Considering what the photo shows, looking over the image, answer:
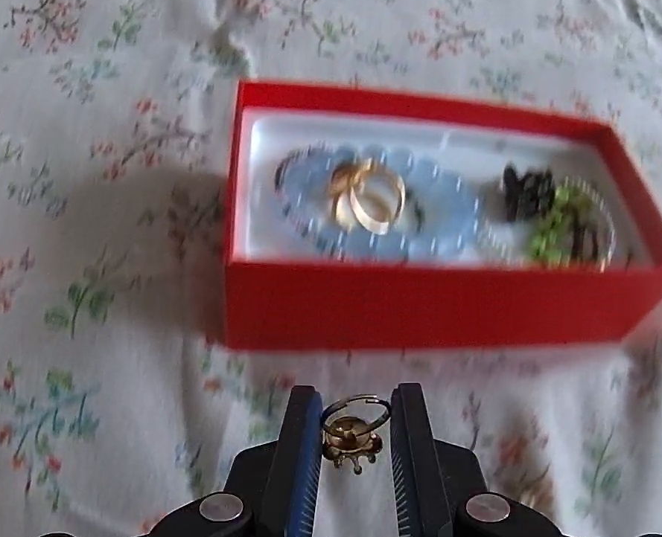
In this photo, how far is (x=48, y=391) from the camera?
177 mm

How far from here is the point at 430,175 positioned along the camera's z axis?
218 millimetres

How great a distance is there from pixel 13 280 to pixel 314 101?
0.149m

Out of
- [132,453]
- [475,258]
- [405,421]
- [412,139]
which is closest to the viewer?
[405,421]

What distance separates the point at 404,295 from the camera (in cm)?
18.2

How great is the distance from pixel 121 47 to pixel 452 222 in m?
0.237

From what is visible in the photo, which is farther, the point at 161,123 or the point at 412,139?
the point at 161,123

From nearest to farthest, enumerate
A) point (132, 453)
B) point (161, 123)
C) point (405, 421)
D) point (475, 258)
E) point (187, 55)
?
1. point (405, 421)
2. point (132, 453)
3. point (475, 258)
4. point (161, 123)
5. point (187, 55)

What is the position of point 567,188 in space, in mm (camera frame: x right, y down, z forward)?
(105, -35, 226)

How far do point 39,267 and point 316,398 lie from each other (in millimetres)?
151

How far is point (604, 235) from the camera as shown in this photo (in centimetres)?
21.2

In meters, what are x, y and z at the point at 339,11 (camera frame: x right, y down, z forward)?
(0.004, -0.170, 0.333)

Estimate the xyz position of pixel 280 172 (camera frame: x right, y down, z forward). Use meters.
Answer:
(-0.019, -0.036, 0.202)

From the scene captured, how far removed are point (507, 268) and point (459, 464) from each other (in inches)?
3.82

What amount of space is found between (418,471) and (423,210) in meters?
0.136

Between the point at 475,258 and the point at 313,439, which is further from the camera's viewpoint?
the point at 475,258

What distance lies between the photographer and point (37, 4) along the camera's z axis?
0.296 meters

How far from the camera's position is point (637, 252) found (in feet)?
0.703

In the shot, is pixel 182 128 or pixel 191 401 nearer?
pixel 191 401

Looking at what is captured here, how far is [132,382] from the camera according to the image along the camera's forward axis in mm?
185

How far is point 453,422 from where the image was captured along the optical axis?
197mm

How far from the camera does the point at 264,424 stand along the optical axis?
189 mm

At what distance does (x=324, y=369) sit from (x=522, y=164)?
13.0cm
